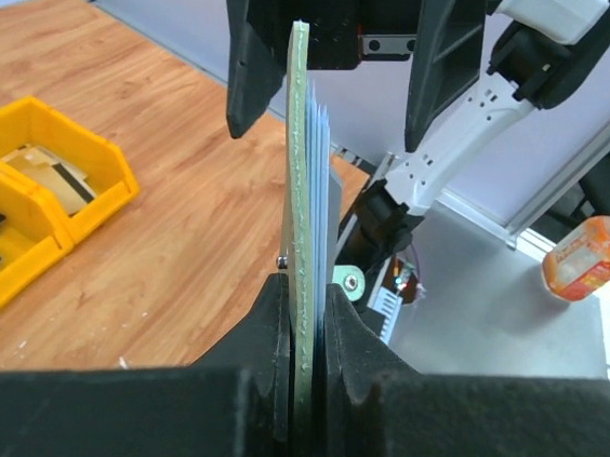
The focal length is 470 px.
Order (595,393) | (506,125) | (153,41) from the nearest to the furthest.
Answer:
(595,393) < (506,125) < (153,41)

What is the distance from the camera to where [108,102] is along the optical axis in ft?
2.503

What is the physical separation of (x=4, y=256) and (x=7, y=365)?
5.16 inches

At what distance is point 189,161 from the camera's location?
744 millimetres

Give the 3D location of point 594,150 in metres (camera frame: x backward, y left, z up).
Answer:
(-0.771, -0.487, 0.131)

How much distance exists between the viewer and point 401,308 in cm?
70.6

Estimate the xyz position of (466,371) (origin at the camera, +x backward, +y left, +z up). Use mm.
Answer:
(-675, -236, -208)

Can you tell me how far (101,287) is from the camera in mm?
556

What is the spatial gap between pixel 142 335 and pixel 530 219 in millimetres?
731

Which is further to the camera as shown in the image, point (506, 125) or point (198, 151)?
point (198, 151)

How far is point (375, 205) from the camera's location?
2.055 feet

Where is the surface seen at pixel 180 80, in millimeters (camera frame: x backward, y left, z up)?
(-869, 232, 275)

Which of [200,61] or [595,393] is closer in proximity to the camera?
[595,393]

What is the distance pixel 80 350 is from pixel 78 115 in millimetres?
392

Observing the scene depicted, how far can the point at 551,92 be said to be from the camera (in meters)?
0.498

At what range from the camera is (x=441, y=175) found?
1.923 feet

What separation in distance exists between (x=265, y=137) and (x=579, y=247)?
58.7 cm

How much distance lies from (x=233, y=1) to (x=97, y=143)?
45.9 centimetres

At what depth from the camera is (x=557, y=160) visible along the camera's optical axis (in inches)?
32.28

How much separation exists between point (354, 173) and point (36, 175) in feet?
1.703

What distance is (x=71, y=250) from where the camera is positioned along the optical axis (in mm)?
573

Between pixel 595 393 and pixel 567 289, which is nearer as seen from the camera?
pixel 595 393

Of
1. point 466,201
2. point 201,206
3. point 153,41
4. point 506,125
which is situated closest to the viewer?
point 506,125
